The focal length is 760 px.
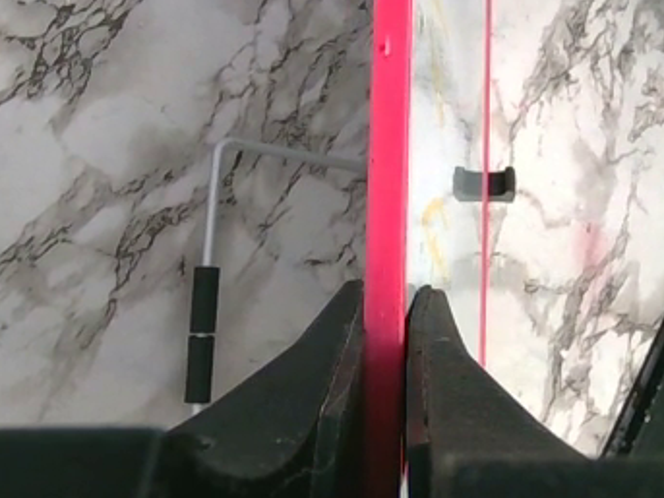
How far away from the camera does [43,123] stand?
0.28 m

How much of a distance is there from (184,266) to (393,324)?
20.8 centimetres

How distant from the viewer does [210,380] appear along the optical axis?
31.1cm

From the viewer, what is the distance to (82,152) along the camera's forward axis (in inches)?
11.40

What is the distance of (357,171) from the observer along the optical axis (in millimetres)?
362

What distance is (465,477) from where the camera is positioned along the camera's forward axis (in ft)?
0.13

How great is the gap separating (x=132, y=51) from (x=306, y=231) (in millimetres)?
106

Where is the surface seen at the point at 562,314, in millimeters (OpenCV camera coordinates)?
(142, 40, 455)

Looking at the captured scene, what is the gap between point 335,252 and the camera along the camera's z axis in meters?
0.35

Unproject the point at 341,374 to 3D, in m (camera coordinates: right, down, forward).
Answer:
(0.001, 0.016, 0.101)

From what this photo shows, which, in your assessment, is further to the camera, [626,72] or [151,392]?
[626,72]

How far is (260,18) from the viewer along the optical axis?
0.34 metres

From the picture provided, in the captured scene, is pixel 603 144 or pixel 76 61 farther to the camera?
pixel 603 144

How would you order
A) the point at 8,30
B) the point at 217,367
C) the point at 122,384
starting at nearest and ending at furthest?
the point at 8,30 → the point at 122,384 → the point at 217,367

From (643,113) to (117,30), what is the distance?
1.230ft

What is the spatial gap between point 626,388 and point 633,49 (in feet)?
0.78

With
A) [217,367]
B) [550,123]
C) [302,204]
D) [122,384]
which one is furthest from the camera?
[550,123]

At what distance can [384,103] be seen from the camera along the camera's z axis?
0.12 meters

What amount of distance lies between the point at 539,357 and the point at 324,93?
0.671ft

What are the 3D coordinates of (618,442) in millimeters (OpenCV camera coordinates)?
(188, 127, 484)

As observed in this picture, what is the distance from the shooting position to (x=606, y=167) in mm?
488

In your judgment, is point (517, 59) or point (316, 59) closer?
point (316, 59)

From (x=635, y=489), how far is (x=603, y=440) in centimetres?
47.9
